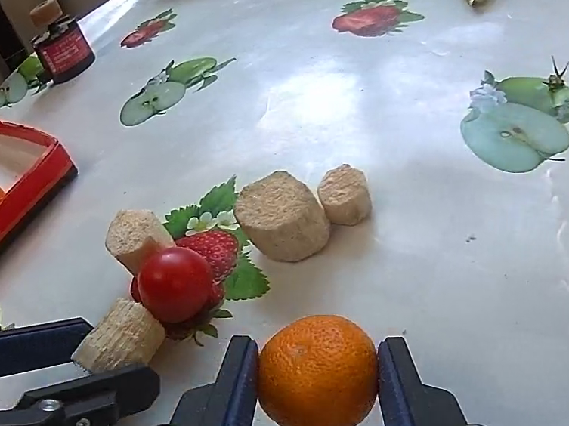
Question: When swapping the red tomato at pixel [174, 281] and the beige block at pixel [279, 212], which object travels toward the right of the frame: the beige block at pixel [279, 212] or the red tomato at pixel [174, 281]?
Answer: the red tomato

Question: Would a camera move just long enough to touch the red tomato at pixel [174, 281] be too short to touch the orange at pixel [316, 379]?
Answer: no

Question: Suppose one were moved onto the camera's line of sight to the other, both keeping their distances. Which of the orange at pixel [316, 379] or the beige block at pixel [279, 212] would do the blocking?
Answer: the orange

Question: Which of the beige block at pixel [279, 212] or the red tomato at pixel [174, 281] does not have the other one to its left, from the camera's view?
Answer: the red tomato

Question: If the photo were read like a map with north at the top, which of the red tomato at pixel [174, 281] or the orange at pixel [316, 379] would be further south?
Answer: the orange

